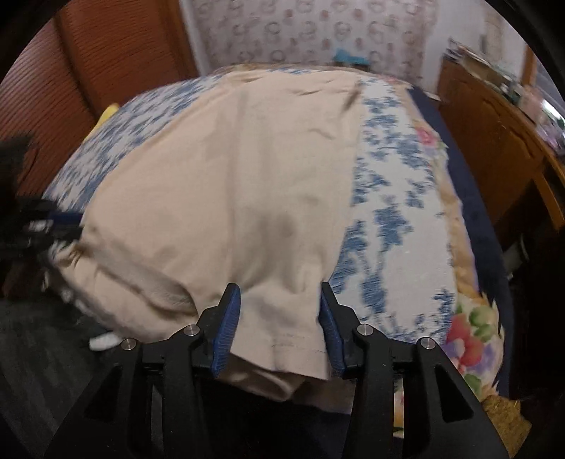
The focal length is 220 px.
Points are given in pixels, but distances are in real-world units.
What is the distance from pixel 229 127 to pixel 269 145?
69 mm

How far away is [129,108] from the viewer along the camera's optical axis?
0.39 meters

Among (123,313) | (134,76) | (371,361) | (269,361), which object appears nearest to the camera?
(371,361)

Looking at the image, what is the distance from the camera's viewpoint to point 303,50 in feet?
4.94

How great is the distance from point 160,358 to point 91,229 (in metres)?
0.16

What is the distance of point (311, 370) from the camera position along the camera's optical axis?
85 mm

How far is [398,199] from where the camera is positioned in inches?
6.15

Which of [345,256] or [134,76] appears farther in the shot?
[134,76]

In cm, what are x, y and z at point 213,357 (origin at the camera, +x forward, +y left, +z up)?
(6.5, 2.2, -4.3)

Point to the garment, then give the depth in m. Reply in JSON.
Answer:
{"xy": [230, 177], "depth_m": 0.171}

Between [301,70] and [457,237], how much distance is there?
533mm

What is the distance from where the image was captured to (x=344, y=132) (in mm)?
201

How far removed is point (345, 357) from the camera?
0.213 feet

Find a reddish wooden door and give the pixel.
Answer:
[88,71]

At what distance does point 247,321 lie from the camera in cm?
10.5

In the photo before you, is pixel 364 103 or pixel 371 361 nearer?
pixel 371 361

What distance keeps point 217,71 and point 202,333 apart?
1707mm

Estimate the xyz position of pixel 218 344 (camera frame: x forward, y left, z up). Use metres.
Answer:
(0.072, 0.022, -0.041)

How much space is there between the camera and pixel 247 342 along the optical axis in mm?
97
